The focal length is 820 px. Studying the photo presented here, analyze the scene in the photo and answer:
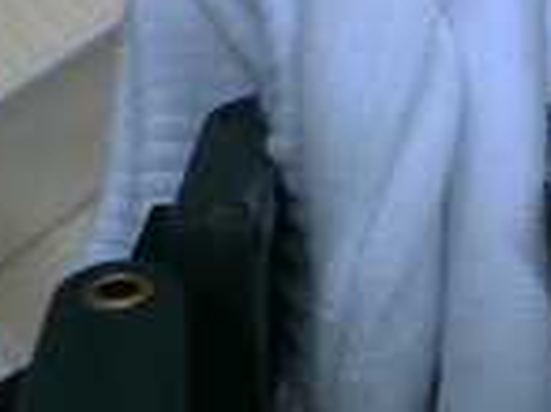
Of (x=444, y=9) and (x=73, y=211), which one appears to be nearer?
(x=444, y=9)

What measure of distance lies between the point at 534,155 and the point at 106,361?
48 mm

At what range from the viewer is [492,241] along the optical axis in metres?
0.081

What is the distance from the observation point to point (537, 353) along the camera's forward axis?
7.7 centimetres

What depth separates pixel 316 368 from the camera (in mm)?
85

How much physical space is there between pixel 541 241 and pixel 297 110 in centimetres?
3.0

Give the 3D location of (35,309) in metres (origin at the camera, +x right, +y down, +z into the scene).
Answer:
(-0.078, 0.033, 0.277)

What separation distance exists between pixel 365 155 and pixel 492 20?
0.022 metres

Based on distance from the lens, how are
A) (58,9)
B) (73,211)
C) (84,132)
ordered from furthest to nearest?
(58,9) > (73,211) > (84,132)

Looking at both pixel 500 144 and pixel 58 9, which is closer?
pixel 500 144

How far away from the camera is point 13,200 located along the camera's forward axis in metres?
0.247

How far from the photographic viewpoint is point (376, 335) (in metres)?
0.080

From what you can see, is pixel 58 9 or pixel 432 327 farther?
pixel 58 9

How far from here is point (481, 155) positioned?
85 mm

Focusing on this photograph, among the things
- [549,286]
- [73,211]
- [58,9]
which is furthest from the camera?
[58,9]

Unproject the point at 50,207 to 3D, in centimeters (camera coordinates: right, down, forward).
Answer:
(-7.2, 0.0, 27.0)

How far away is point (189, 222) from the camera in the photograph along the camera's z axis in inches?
2.99

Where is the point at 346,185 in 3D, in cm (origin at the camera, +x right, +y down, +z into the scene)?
(0.8, -0.2, 8.5)

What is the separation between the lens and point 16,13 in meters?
0.331

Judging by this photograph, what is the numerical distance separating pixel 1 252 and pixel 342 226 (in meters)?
0.208

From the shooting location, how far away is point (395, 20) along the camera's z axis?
0.091m

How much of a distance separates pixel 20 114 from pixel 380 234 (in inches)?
5.99

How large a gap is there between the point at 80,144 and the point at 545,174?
0.188m
